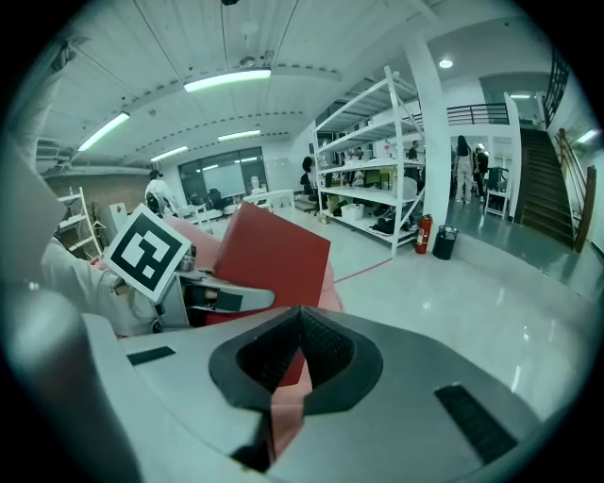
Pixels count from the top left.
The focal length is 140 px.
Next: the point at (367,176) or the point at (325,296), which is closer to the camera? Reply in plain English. The closer one is the point at (325,296).
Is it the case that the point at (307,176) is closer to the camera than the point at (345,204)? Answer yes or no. No
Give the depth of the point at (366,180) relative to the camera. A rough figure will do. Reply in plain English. About 359 centimetres.
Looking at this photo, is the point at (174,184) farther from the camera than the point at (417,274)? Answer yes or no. Yes
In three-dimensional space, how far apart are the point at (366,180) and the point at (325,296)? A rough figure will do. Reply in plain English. Close to 398 centimetres.
